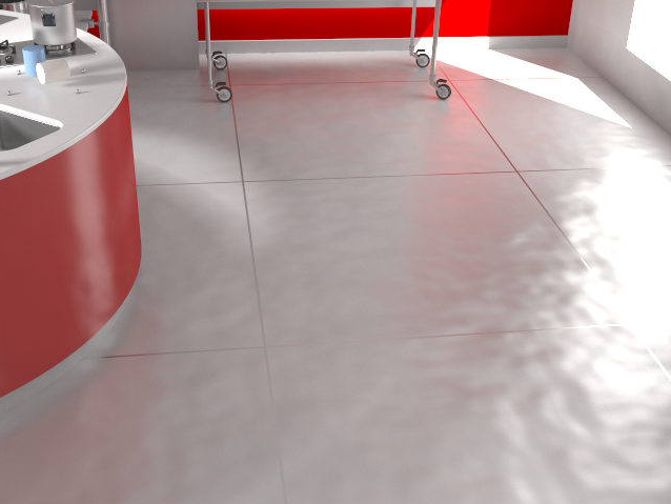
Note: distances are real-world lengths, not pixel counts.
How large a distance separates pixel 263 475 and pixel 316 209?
6.19 feet

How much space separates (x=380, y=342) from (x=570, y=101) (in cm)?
310

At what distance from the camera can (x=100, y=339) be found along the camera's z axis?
3626 millimetres

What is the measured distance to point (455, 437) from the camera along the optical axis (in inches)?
126

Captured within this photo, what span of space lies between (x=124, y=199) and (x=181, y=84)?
273cm

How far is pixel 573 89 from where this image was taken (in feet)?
20.7

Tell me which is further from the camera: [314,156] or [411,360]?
[314,156]

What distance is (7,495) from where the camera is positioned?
114 inches

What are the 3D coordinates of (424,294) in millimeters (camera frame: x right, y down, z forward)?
(380, 180, 3986)

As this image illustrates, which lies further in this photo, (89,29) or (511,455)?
(89,29)

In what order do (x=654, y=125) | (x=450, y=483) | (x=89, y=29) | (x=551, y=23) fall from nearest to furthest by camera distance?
(x=450, y=483), (x=654, y=125), (x=89, y=29), (x=551, y=23)

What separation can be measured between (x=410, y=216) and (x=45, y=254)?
2.01m

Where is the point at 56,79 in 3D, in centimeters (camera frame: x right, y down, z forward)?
(-105, -65, 350)

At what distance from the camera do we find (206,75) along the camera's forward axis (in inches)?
250

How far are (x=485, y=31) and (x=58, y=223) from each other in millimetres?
4643

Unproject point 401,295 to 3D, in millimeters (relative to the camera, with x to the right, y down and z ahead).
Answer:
(280, 184, 3974)

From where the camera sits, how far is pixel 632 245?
441 cm

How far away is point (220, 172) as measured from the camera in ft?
16.4

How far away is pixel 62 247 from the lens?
10.5ft

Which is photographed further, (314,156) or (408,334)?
(314,156)

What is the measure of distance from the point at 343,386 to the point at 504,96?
3316 mm

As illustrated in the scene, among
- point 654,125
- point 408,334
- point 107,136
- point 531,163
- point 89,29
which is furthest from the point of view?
point 89,29

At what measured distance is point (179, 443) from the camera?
313 cm
